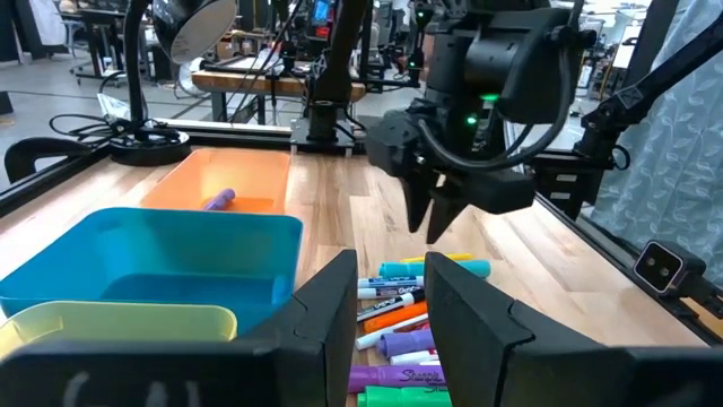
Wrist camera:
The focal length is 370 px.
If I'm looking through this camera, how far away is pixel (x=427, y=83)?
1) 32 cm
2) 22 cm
1
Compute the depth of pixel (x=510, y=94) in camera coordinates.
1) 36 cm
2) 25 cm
2
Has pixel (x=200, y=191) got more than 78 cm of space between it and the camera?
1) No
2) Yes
1
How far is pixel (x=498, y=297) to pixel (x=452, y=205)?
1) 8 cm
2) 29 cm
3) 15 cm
2
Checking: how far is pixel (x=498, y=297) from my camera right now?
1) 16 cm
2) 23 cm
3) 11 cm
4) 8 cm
4
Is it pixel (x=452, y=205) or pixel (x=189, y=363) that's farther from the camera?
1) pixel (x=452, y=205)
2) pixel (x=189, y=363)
1
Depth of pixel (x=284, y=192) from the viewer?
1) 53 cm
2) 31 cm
1
